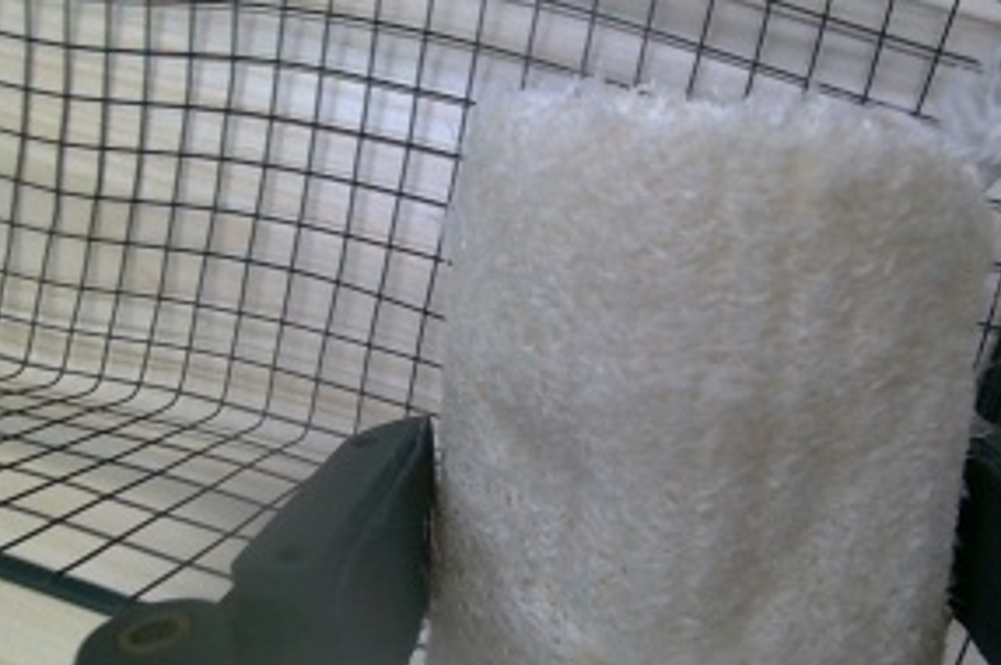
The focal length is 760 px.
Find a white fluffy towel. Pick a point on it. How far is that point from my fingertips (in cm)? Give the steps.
Where the fingertips would meet: at (674, 463), depth ~ 11.2 cm
White fluffy towel: at (722, 257), depth ~ 6.6 cm
Forward = object depth - fingertip depth = 6.6 - 11.2 = -4.6 cm
Right of the fingertips ~ 0.0 cm
Down from the fingertips ~ -2.0 cm
Distance = sqrt(forward**2 + right**2 + down**2) = sqrt((-4.6)**2 + 0.0**2 + (-2.0)**2) = 5.0 cm
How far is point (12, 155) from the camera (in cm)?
21.1
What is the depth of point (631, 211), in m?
0.066
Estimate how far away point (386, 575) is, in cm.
7.9
